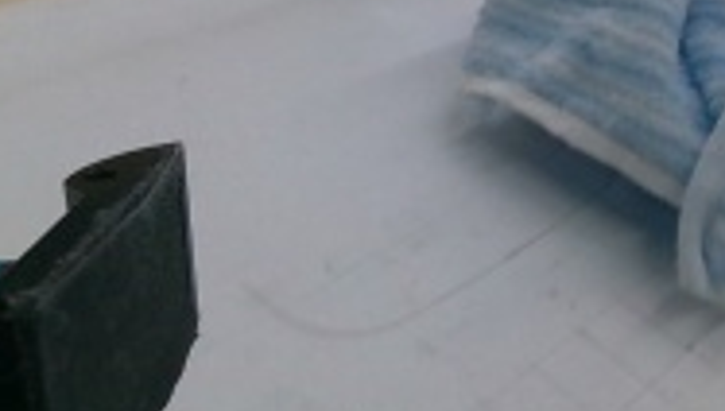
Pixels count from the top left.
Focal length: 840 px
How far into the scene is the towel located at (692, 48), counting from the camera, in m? ~0.256 metres.
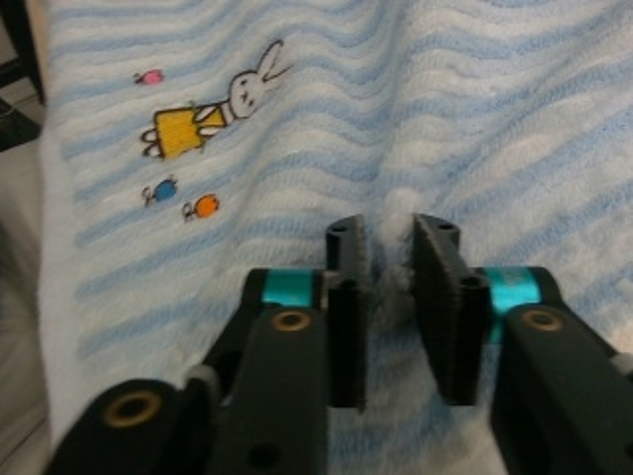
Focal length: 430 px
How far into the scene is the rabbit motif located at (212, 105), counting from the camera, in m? ~0.147 metres.
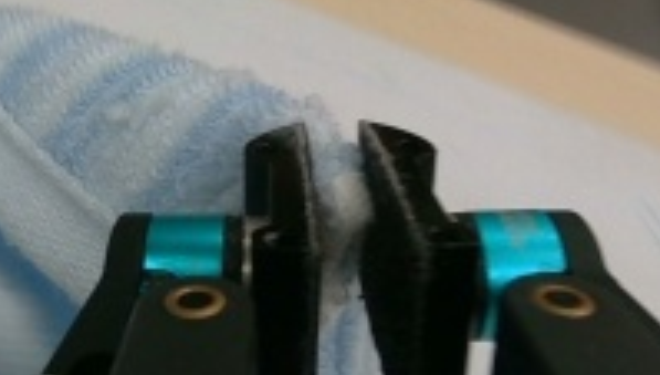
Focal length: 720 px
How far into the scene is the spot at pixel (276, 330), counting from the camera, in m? ~0.082 metres.
